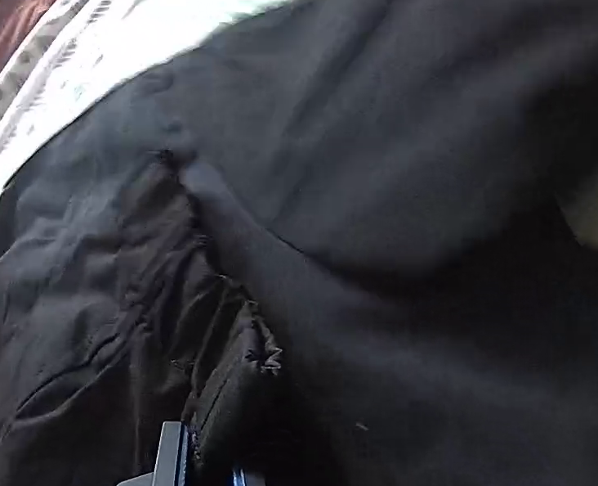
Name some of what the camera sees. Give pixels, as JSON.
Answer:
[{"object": "black clothing", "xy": [417, 216]}, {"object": "blanket", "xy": [17, 28]}]

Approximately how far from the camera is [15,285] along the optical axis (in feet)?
0.666

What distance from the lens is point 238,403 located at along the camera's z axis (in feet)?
0.338

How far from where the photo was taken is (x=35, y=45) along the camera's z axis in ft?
1.149

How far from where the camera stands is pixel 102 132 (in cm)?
21.9

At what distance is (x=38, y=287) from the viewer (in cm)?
19.1

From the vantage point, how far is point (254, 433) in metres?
0.103

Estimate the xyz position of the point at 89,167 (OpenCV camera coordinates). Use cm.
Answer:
(-9.0, -3.5, 21.3)

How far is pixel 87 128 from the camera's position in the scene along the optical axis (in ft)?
0.747

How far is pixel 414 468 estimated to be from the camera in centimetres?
10.3
